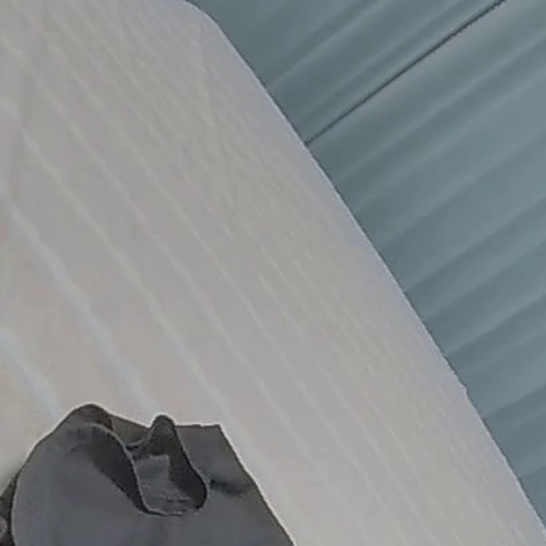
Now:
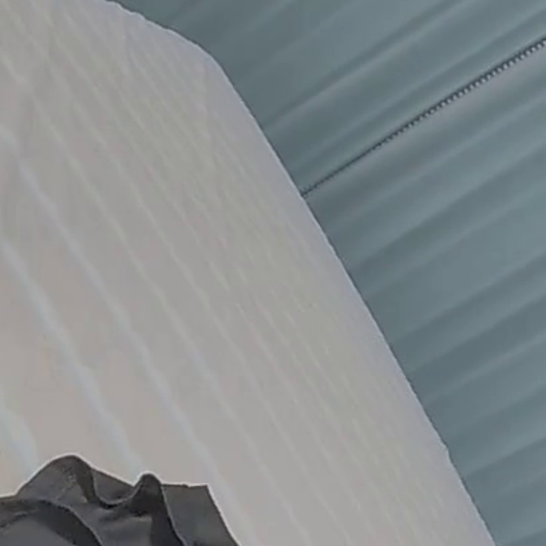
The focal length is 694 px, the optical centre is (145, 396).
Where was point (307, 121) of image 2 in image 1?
[309, 72]
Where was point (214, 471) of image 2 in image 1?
[228, 412]
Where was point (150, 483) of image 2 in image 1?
[165, 425]
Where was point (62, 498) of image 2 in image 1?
[83, 440]
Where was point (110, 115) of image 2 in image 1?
[108, 81]
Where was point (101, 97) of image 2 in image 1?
[97, 63]
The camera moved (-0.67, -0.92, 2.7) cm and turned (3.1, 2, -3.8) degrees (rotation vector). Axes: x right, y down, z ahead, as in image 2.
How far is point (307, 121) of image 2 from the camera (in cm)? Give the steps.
Match in image 1: (309, 72)
Lens distortion: too large to triangulate
Depth by eye ≈ 152.0 cm
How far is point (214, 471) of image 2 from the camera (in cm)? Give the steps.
Match in image 1: (228, 412)
Lens distortion: small
Corrected for the turn = (228, 412) rotated by (-3.1, -2, 3.8) degrees = (201, 454)
Disparity in y = 454 − 471 = -17 px
Pixels from centre = 454 − 396 = 58 px
Depth = (focal length × move down − pixels from centre × move ahead) / disparity = (694 × (-0.92) − 58 × 2.7) / (-17) = (-638.48 − 156.6) / (-17) = -795.08 / (-17) = 46.8 cm
